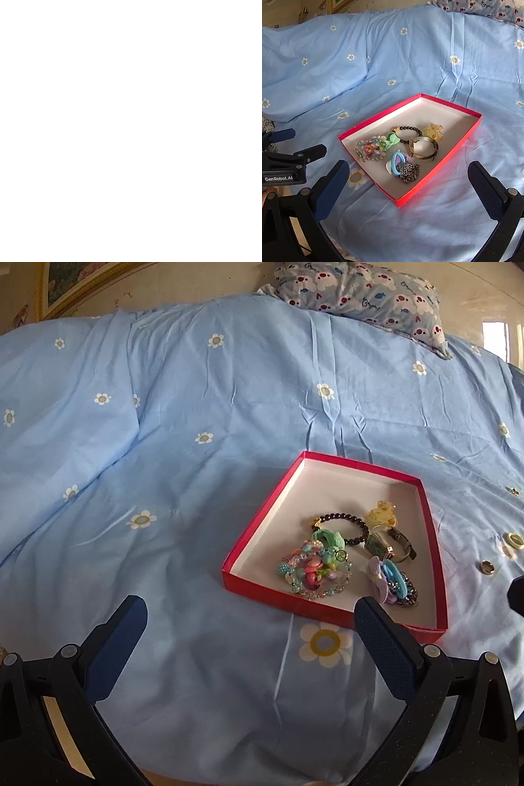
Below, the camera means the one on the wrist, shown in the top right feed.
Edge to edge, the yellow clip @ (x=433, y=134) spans 3.9 cm.
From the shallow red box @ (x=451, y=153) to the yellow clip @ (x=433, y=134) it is 6.6 cm.
